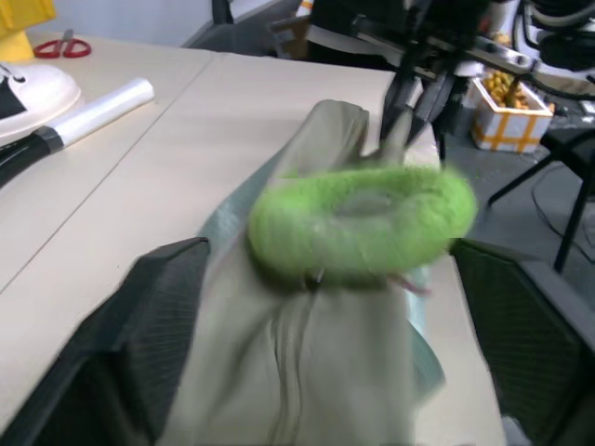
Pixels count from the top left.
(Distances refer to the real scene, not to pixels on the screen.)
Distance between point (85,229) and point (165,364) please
~32.0 centimeters.
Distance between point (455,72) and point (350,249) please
~20.1 centimeters.
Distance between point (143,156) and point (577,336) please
~44.8 centimeters.
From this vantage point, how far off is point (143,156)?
~43.2 centimeters.
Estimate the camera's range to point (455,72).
~26.5 centimeters.
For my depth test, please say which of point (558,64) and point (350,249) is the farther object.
Point (558,64).
